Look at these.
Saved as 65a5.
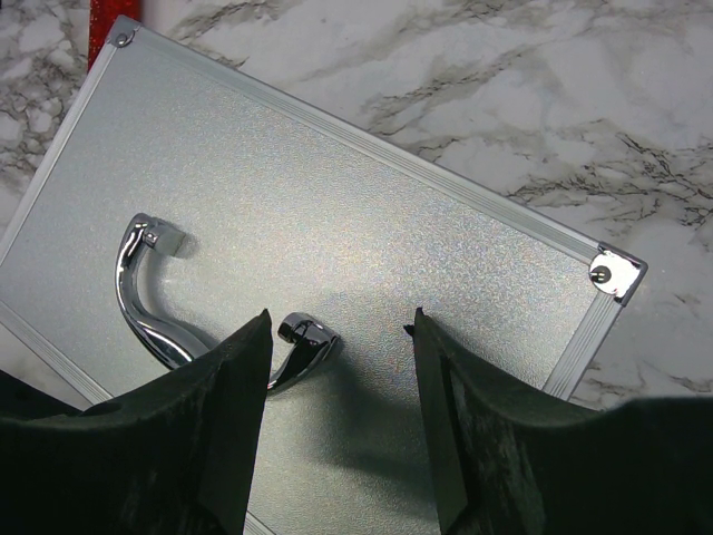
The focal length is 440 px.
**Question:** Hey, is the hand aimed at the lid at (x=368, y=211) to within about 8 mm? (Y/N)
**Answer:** N

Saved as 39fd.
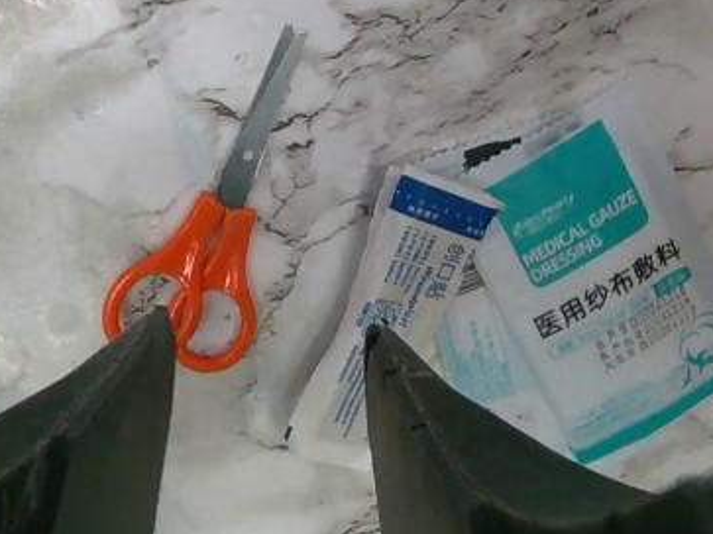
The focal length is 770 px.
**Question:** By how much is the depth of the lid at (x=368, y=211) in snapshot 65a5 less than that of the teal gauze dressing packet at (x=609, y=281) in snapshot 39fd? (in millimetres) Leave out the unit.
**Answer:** 46

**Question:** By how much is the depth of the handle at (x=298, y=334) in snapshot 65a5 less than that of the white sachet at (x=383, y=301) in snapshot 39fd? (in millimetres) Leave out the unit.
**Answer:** 40

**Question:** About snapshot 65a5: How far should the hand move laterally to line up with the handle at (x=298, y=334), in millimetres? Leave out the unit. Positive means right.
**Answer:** -15

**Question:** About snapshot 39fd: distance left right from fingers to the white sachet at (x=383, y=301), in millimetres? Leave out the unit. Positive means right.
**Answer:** 29

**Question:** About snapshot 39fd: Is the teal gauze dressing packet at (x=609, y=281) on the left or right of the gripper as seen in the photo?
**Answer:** right

